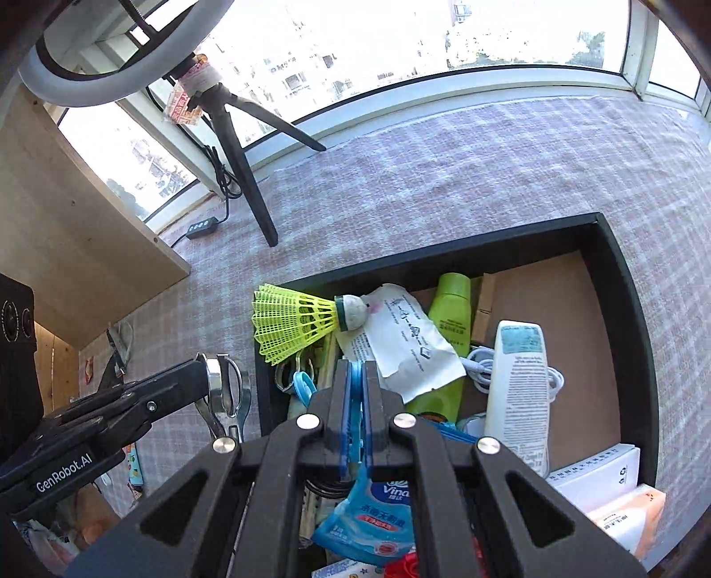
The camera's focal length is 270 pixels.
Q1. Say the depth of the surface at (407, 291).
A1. 22 cm.

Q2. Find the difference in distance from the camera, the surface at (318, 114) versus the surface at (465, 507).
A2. 28 cm.

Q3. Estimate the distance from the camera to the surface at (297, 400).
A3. 20 cm.

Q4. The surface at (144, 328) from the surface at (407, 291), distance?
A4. 40 cm.

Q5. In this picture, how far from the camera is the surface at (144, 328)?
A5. 33 cm.

